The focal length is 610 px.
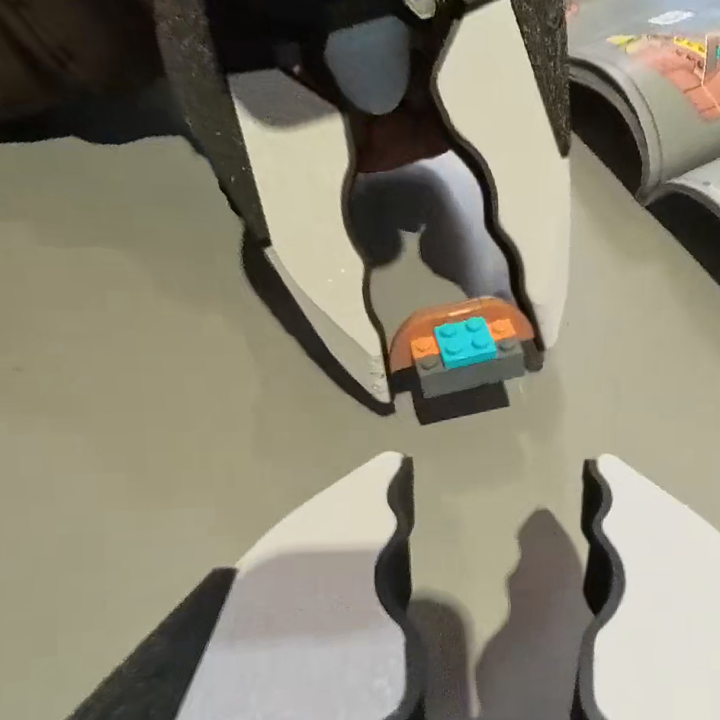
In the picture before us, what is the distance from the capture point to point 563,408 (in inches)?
8.21

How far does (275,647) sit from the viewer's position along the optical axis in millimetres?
78

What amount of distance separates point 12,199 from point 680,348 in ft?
0.878

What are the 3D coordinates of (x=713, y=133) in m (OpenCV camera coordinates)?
(0.144, -0.091, 0.249)

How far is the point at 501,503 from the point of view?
0.191 m

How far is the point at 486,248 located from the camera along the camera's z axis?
0.839ft

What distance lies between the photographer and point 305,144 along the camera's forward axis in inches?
7.35

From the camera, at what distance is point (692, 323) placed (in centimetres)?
22.1

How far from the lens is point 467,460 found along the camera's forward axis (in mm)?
203

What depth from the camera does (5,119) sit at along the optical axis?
0.989 feet

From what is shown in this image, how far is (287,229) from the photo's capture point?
7.50 inches

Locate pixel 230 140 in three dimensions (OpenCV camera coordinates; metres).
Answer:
(-0.029, -0.053, 0.188)

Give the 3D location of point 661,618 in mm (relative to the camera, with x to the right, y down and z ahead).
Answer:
(41, 35, 73)
